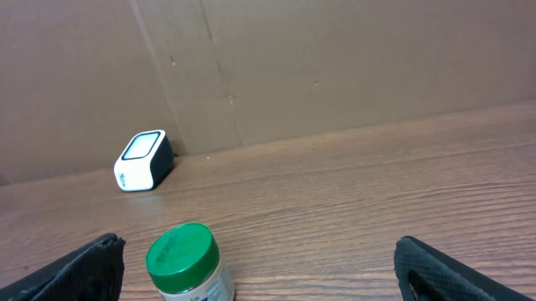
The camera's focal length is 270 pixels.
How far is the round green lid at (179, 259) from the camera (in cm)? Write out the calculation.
Physical span ~ 6.1 cm
Opposite edges: (150, 274), (214, 242)
Span in pixels = sqrt((214 - 150)**2 + (274 - 242)**2) = 72 px
Distance = focal length * physical span / span in pixels = 270 * 6.1 / 72 = 22.9 cm
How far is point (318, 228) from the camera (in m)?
0.36
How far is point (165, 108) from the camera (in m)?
0.64
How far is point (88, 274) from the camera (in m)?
0.08
